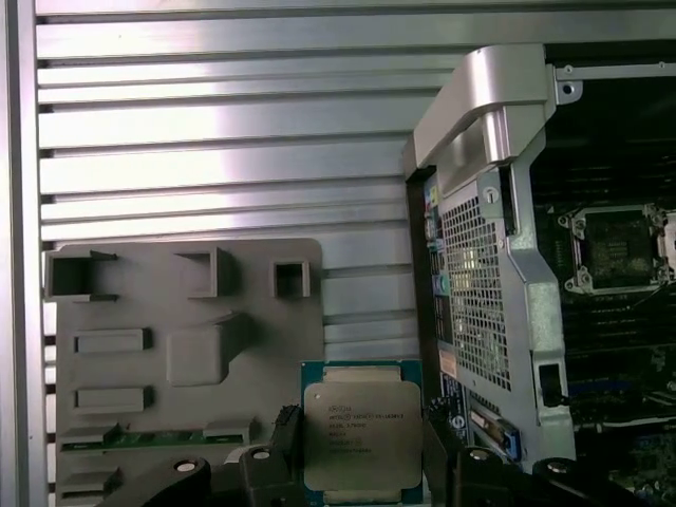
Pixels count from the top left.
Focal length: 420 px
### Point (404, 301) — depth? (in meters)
0.365m

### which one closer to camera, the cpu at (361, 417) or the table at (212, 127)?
the cpu

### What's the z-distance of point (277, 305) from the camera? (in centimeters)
35.3cm

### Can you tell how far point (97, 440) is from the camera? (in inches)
12.3in

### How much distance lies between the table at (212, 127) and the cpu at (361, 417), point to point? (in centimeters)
29.9cm

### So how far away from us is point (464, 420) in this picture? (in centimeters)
34.2cm

